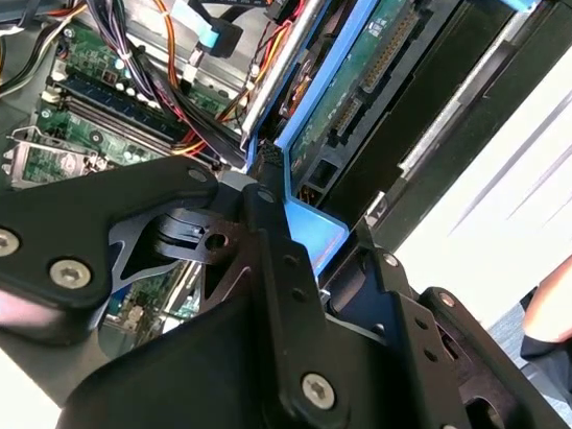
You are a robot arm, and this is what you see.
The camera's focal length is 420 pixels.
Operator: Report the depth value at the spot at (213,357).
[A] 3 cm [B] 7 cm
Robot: [B]
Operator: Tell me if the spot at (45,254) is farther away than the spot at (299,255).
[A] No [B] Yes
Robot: [A]
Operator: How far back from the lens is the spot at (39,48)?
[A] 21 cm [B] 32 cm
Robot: [B]
